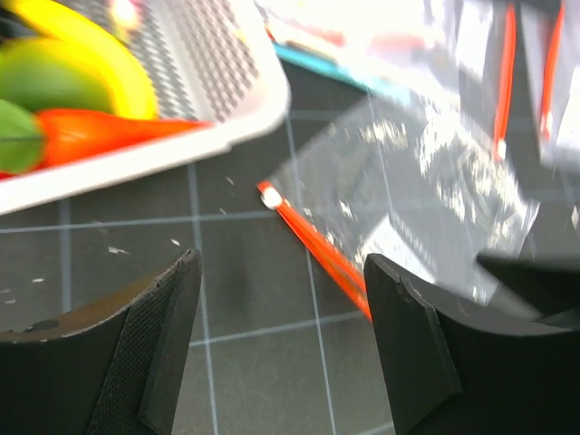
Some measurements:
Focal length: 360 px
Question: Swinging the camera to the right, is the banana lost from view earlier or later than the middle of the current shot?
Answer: earlier

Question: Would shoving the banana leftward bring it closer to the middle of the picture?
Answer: no

